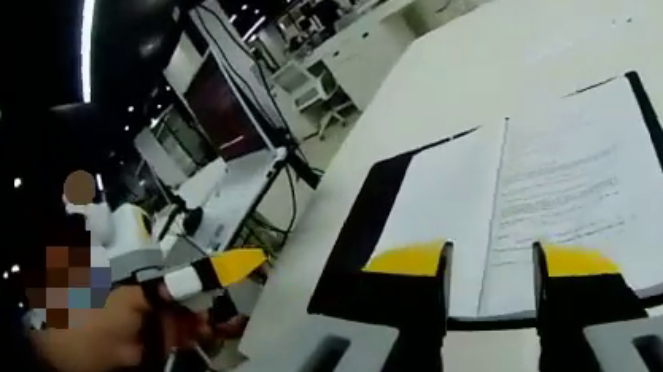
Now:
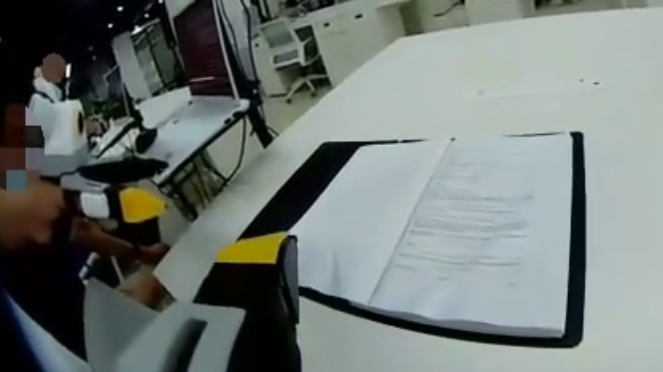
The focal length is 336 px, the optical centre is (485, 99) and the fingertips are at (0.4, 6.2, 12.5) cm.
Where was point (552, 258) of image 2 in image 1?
[656, 204]
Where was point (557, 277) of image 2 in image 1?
out of view
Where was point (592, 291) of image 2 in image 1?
out of view
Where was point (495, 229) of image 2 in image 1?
[586, 194]
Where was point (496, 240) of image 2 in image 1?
[592, 205]
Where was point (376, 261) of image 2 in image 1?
[471, 267]
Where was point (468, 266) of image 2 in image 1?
[571, 241]
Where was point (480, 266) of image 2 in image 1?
[584, 237]
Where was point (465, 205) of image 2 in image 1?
[546, 180]
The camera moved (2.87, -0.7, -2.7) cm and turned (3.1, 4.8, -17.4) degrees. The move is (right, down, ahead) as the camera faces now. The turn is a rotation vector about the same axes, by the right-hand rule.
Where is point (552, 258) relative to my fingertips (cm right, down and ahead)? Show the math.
Same point in image 1: (656, 204)
Lens distortion: too large to triangulate
Estimated depth ≈ 29.0 cm
Right of the camera ≈ 6.3 cm
Down from the camera ≈ 15.1 cm
From the fingertips = (right, down, depth) - fingertips = (6.3, 15.1, 29.0) - (0.4, 6.2, 12.5) = (5.9, 8.9, 16.5) cm
Between the fingers? no
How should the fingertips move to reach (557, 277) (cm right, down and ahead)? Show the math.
Same point in image 1: out of view, so can't triangulate
Estimated depth ≈ 26.9 cm
Right of the camera ≈ 6.5 cm
Down from the camera ≈ 16.1 cm
From the fingertips = (right, down, depth) - fingertips = (6.5, 16.1, 26.9) - (0.4, 6.2, 12.5) = (6.1, 9.9, 14.4) cm
Between the fingers? no
